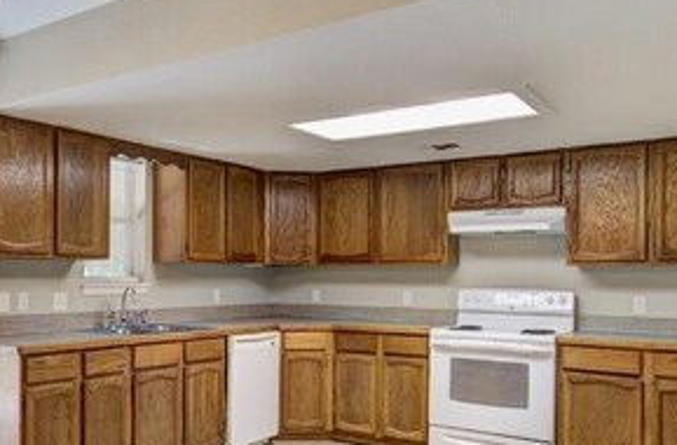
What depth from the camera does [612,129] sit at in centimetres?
453

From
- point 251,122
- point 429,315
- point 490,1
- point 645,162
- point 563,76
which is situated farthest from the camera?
point 429,315

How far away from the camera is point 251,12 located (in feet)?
8.71

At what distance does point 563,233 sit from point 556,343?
85 centimetres

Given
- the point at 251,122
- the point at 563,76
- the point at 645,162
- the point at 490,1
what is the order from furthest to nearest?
1. the point at 645,162
2. the point at 251,122
3. the point at 563,76
4. the point at 490,1

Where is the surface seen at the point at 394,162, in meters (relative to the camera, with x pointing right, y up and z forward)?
(0.36, 0.43, 5.52)

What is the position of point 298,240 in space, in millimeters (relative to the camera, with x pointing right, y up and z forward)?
(-357, -151, 5847)

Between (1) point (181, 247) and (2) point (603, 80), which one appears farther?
(1) point (181, 247)

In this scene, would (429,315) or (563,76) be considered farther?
(429,315)

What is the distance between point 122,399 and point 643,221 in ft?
10.9

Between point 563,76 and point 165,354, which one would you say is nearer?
point 563,76

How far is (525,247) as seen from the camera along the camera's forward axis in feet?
17.9

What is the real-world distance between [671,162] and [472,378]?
173 cm

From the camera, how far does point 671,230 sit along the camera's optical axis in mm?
4756

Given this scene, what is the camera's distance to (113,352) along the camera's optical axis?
3807 mm

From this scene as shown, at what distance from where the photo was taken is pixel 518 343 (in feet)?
15.6

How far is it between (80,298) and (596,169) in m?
3.39

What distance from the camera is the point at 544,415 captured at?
4.65 m

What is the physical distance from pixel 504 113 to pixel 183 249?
7.39ft

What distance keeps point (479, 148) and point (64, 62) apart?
2855 millimetres

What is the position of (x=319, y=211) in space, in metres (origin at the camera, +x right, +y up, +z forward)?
(-0.19, 0.08, 5.90)

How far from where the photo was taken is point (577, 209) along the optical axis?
5020 millimetres

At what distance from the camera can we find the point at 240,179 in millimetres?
5562
